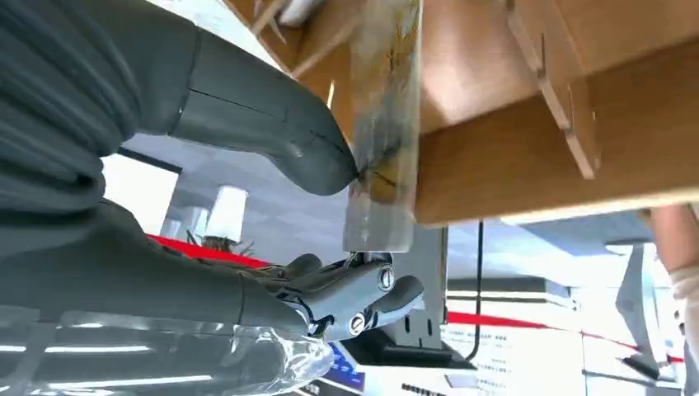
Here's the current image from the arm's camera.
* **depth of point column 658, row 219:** 28.5 in.
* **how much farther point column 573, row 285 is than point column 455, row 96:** 177.4 in.
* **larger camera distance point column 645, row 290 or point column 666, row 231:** Point column 645, row 290.
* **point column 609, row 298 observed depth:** 169.9 in.
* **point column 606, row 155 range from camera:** 6.0 in.
